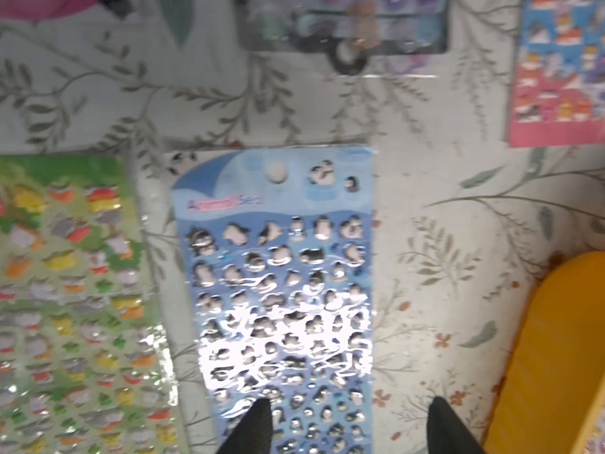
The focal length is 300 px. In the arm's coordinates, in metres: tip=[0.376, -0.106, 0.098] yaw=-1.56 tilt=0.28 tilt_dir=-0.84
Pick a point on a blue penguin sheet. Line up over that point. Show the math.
Blue penguin sheet: pixel (284, 276)
Where the gripper would land: (318, 295)
Offset right in the image ≈ -0.017 m
Offset up in the image ≈ 0.013 m
Image right, in the arm's axes = (cos(yaw), sin(yaw)) = (cos(-1.56), sin(-1.56)) = (0.011, -1.000)
Image up, in the arm's axes = (-sin(yaw), cos(yaw)) = (1.000, 0.011)
Move = offset right · image right + offset up · image up = -0.017 · (0.011, -1.000) + 0.013 · (1.000, 0.011) = (0.013, 0.017) m
Target = tip + move = (0.376, -0.106) + (0.013, 0.017) = (0.389, -0.089) m
Distance to move = √(0.013² + 0.017²) = 0.021 m
Lined up already (within 0.02 m)? 0.021 ≥ 0.02, so no
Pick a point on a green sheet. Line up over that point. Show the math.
Green sheet: pixel (31, 322)
Where the gripper would land: (318, 295)
Offset right in the image ≈ -0.137 m
Offset up in the image ≈ 0.001 m
Image right, in the arm's axes = (cos(yaw), sin(yaw)) = (cos(-1.56), sin(-1.56)) = (0.011, -1.000)
Image up, in the arm's axes = (-sin(yaw), cos(yaw)) = (1.000, 0.011)
Move = offset right · image right + offset up · image up = -0.137 · (0.011, -1.000) + 0.001 · (1.000, 0.011) = (-0.001, 0.137) m
Target = tip + move = (0.376, -0.106) + (-0.001, 0.137) = (0.375, 0.031) m
Distance to move = √((-0.001)² + 0.137²) = 0.137 m
Lined up already (within 0.02 m)? 0.137 ≥ 0.02, so no
